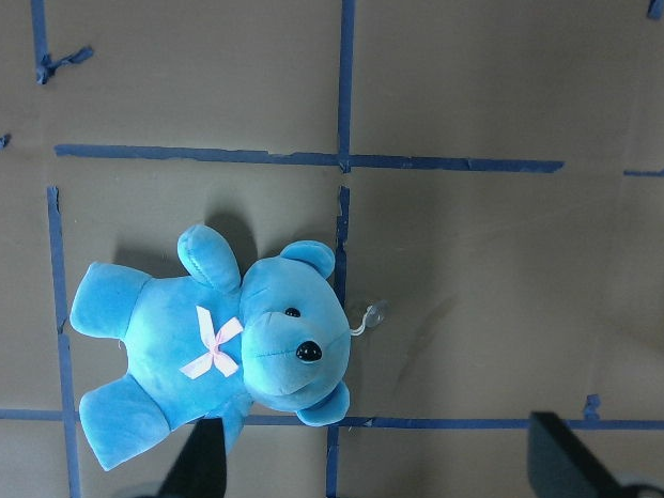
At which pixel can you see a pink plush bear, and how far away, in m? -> pink plush bear not found
Let me know the depth of the teddy bear @ (214, 345). -> around 0.378 m
